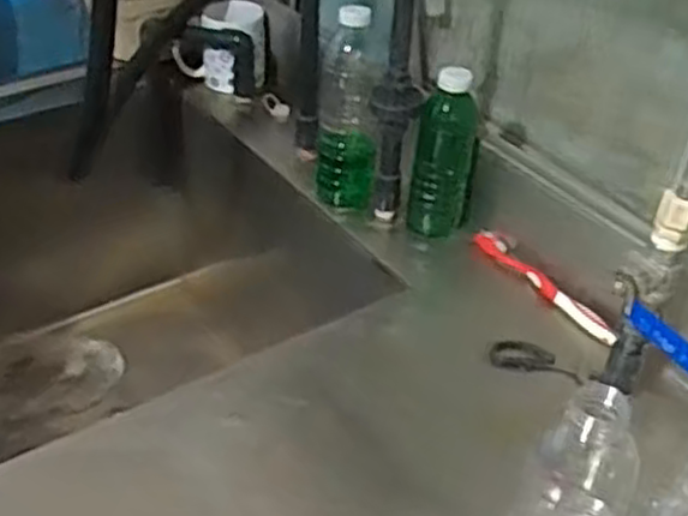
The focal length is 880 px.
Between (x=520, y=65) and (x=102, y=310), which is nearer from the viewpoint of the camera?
(x=520, y=65)

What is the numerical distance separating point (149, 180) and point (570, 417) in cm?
89.6

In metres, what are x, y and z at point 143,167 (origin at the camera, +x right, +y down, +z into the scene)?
(-0.285, -0.129, 1.237)

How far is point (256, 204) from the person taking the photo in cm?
119.1

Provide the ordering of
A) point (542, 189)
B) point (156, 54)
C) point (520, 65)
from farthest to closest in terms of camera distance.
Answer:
1. point (156, 54)
2. point (520, 65)
3. point (542, 189)

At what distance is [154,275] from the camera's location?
4.323ft

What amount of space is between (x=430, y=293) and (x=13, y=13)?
2.657 ft

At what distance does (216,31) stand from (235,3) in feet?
0.292

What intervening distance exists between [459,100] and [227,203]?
17.46 inches

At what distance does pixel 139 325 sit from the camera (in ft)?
4.168

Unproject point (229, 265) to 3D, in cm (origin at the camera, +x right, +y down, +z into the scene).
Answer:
(-16.6, 1.1, 127.4)

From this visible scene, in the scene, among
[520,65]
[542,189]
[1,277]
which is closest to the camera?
[542,189]

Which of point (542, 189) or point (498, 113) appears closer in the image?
point (542, 189)

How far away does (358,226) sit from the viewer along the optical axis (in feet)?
3.214

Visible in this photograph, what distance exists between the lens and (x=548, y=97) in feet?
3.225

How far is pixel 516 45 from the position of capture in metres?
1.002

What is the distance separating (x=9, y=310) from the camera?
1263 millimetres

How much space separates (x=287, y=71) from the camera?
118.8 centimetres

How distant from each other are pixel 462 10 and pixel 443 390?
1.482ft

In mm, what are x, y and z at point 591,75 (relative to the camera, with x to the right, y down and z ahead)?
(258, -191, 933)

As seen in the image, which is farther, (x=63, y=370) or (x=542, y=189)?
(x=63, y=370)

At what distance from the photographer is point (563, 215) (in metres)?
0.849

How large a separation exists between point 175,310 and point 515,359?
631 millimetres
